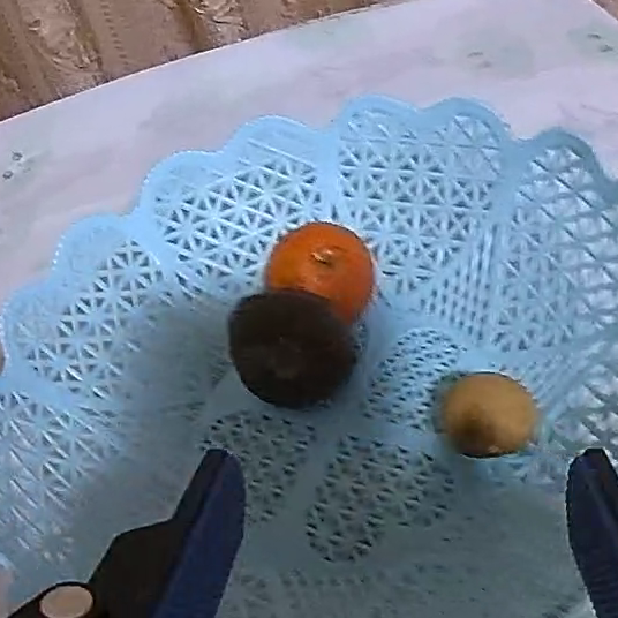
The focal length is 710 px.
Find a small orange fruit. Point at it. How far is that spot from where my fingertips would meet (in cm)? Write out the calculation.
Where the fingertips would meet: pixel (404, 484), depth ≈ 12.9 cm
Small orange fruit: pixel (326, 263), depth ≈ 23.3 cm
Forward = object depth − fingertip depth = 23.3 − 12.9 = 10.4 cm
Right of the fingertips ≈ -2.5 cm
Down from the fingertips ≈ -4.5 cm
Straight-line distance = √(forward² + right² + down²) = √(10.4² + (-2.5)² + (-4.5)²) = 11.6 cm
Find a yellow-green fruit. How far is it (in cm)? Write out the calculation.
Location: (487, 414)
Edges: (439, 415), (539, 415)
Span in pixels = 539 − 439 = 100 px
Physical span ≈ 2.8 cm
Depth = focal length × physical span / span in pixels = 710 × 2.8 / 100 = 19.9 cm
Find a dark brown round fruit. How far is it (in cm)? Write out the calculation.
Location: (288, 340)
Edges: (292, 289), (292, 407)
Span in pixels = 407 − 289 = 118 px
Physical span ≈ 3.7 cm
Depth = focal length × physical span / span in pixels = 710 × 3.7 / 118 = 22.3 cm
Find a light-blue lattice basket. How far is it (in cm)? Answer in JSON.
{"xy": [391, 565], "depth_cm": 18.6}
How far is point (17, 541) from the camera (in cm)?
16.0
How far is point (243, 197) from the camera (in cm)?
26.7
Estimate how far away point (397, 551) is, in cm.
18.9
